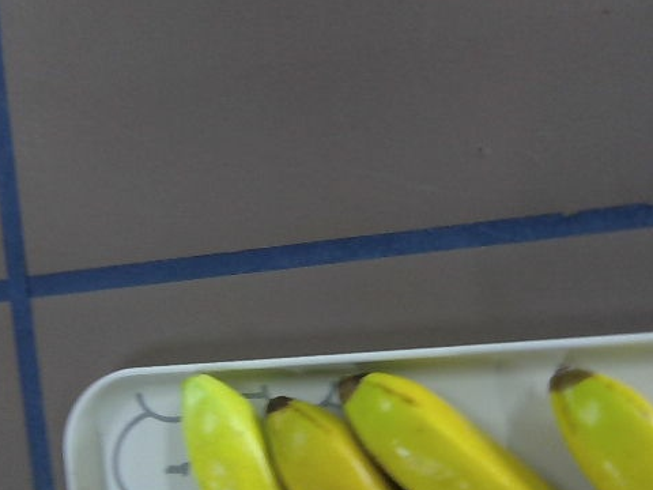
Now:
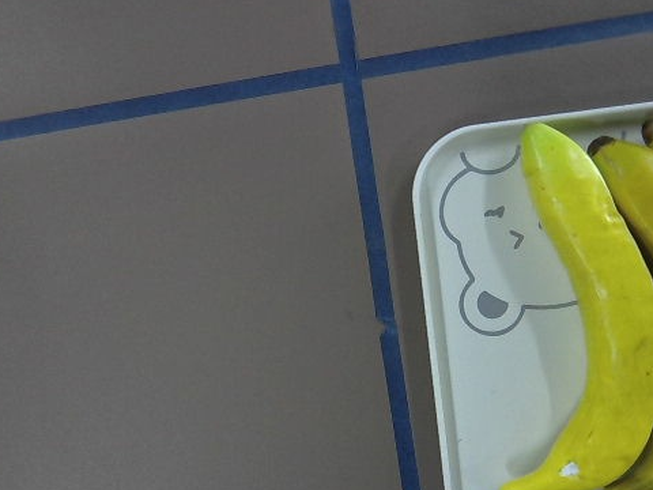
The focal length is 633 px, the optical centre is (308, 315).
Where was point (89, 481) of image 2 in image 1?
out of view
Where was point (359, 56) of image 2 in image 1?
[30, 272]
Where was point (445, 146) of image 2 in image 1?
[112, 389]
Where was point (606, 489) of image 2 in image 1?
out of view
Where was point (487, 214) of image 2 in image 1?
[170, 470]
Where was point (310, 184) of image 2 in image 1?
out of view
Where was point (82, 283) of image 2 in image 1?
out of view
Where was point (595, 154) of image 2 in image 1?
[266, 422]
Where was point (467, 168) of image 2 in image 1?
[145, 412]
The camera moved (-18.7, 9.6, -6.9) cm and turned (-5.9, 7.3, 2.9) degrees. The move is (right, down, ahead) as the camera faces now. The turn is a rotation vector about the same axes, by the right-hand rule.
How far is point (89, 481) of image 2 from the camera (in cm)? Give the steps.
In image 1: out of view, so can't triangulate
Estimated depth ~ 36.3 cm
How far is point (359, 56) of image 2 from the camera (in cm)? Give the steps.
In image 1: (30, 272)
Lens distortion: small
Without the rotation = (30, 272) rotated by (5.9, -7.3, -2.9) degrees = (-80, 218)
Parallax in x = -80 - 359 = -439 px
Pixels from centre = -80 - 308 = -388 px
Depth = (focal length * move right - pixels from centre * move ahead) / parallax = (633 * (-18.7) - (-388) * (-6.9)) / (-439) = (-11837.1 - 2677.2) / (-439) = -14514.3 / (-439) = 33.1 cm
